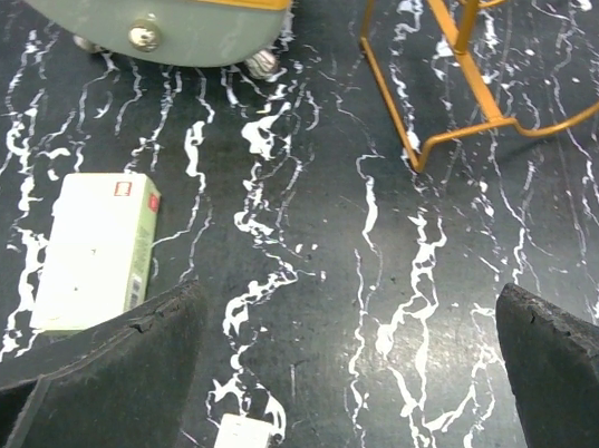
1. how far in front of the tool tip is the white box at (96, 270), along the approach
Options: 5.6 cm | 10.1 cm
10.1 cm
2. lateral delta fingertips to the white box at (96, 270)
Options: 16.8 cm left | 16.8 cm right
16.8 cm left
